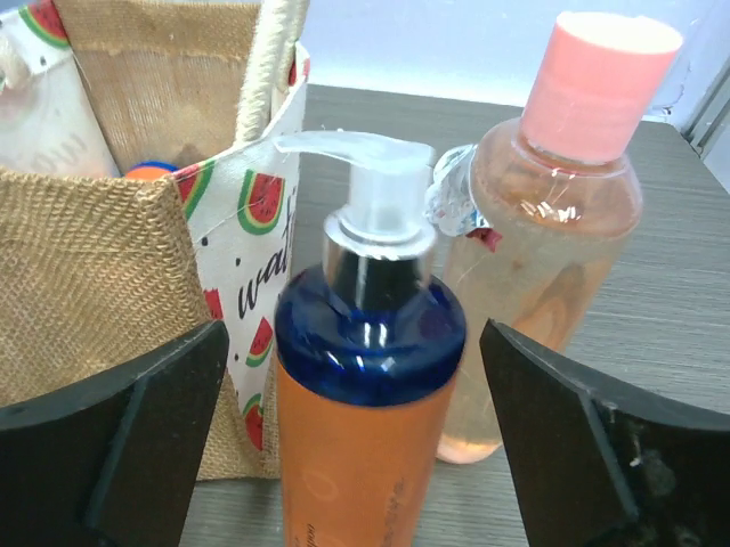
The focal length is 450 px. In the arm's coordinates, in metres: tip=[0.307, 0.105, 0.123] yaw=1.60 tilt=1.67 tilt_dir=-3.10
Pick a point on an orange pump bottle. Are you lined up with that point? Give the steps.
Orange pump bottle: pixel (365, 399)
Going straight down, the gripper lands at: (352, 332)
Offset right in the picture: about 0.002 m
Offset up in the picture: about -0.036 m
Picture right, in the arm's axes = (cos(yaw), sin(yaw)) = (cos(1.60), sin(1.60)) = (-0.029, 1.000)
Picture up, in the arm's axes = (-sin(yaw), cos(yaw)) = (-1.000, -0.029)
Move = offset right * picture right + offset up * picture up = 0.002 * (-0.029, 1.000) + (-0.036) * (-1.000, -0.029) = (0.036, 0.003) m
Target = tip + move = (0.307, 0.105) + (0.036, 0.003) = (0.343, 0.108) m
Length of the move = sqrt(0.036^2 + 0.003^2) = 0.036 m
Lined up (within 0.02 m)? 0.036 >= 0.02, so no
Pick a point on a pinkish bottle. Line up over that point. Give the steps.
Pinkish bottle: pixel (542, 263)
Going straight down, the gripper lands at: (352, 332)
Offset right in the picture: about 0.054 m
Offset up in the picture: about 0.004 m
Picture right, in the arm's axes = (cos(yaw), sin(yaw)) = (cos(1.60), sin(1.60)) = (-0.029, 1.000)
Picture up, in the arm's axes = (-sin(yaw), cos(yaw)) = (-1.000, -0.029)
Move = offset right * picture right + offset up * picture up = 0.054 * (-0.029, 1.000) + 0.004 * (-1.000, -0.029) = (-0.006, 0.054) m
Target = tip + move = (0.307, 0.105) + (-0.006, 0.054) = (0.301, 0.159) m
Length of the move = sqrt((-0.006)^2 + 0.054^2) = 0.054 m
Lined up before the move (within 0.02 m)? 0.054 >= 0.02, so no
